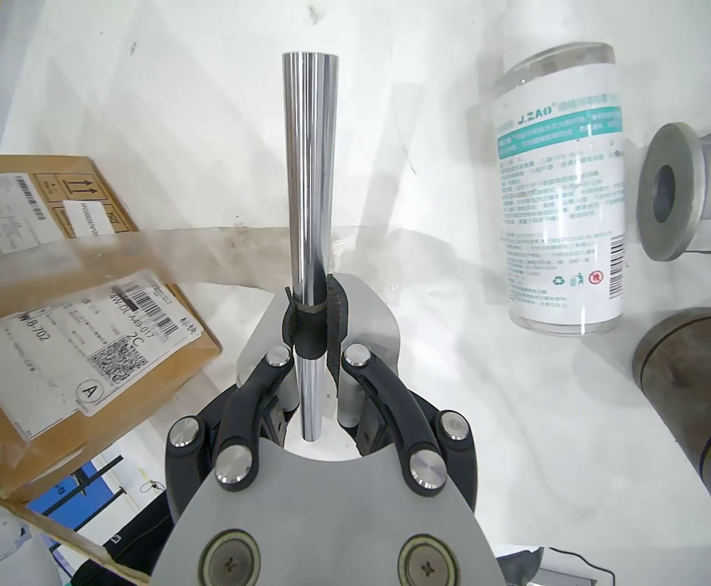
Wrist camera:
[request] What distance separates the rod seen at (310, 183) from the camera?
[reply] 9 centimetres.
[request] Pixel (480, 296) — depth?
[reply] 14 centimetres.
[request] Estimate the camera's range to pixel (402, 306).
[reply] 16 centimetres.
